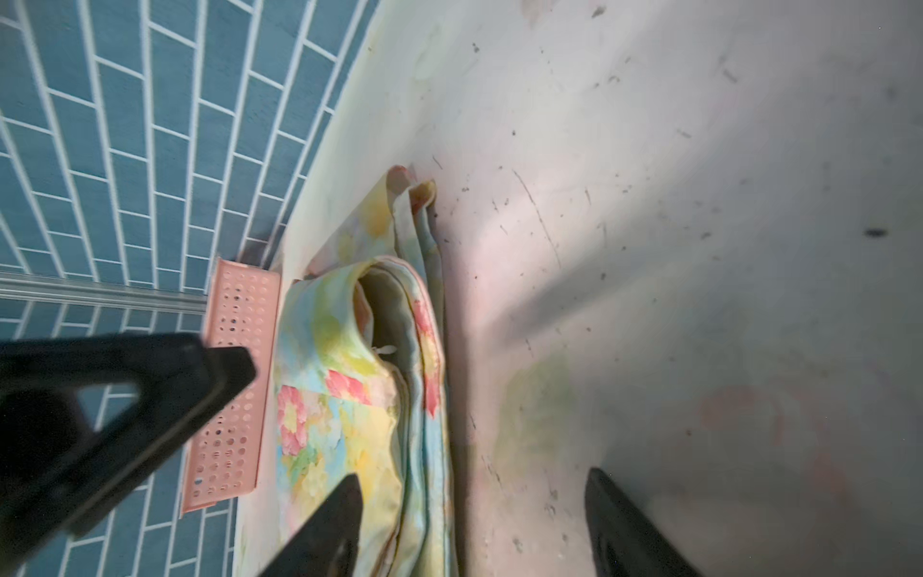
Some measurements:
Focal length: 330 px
The left/right gap between the gripper fingers and the pastel floral skirt measures 4.9 cm to the left.
Looking down the gripper's axis, the fingertips are behind the pastel floral skirt by 5.9 cm.
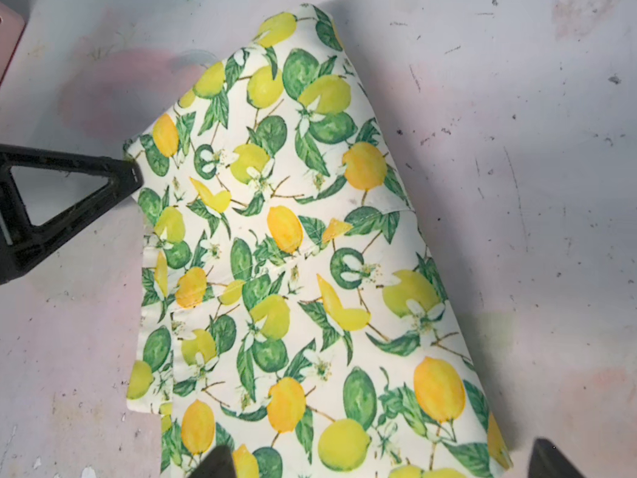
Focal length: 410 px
The left/right gap between the gripper fingers and the lemon-print skirt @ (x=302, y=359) measures 3.3 cm to the left.
Looking down the gripper's axis, the fingertips are behind the lemon-print skirt by 8.7 cm.
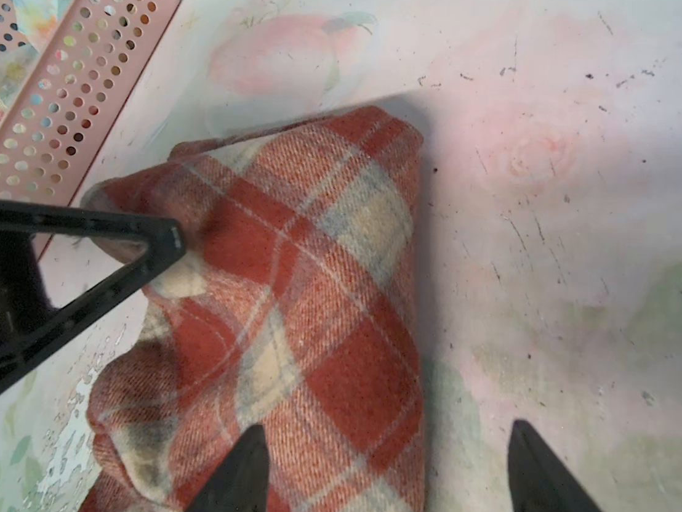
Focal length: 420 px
The left/right gap between the gripper fingers and the plaid cloth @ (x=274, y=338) measures 4.7 cm to the left.
Looking down the gripper's axis, the fingertips are behind the plaid cloth by 8.7 cm.
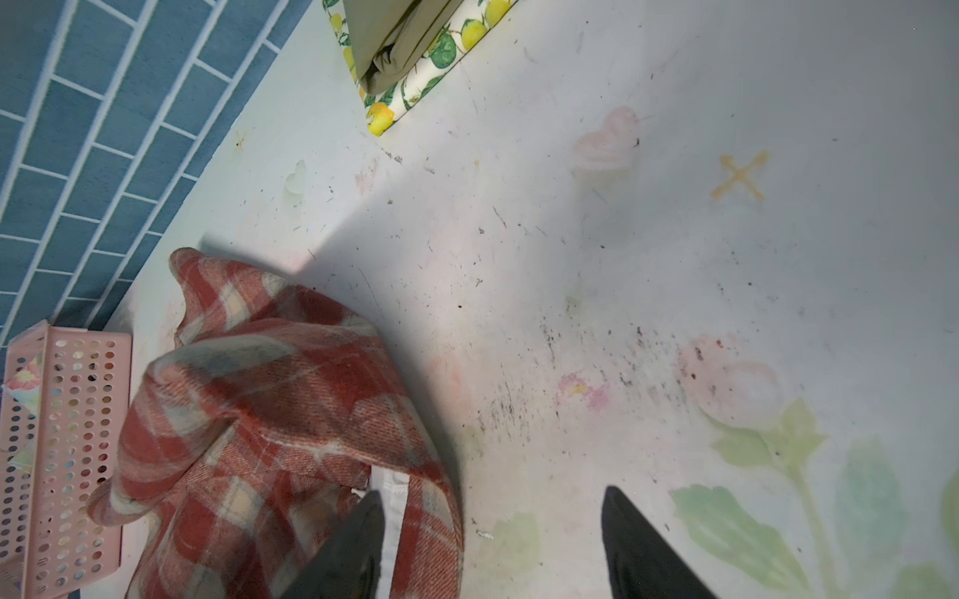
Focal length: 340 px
The left/right gap between the gripper fingers and the plaid cloth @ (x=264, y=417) measures 11.0 cm to the left.
Looking down the gripper's axis, the fingertips are behind the plaid cloth by 6.9 cm.
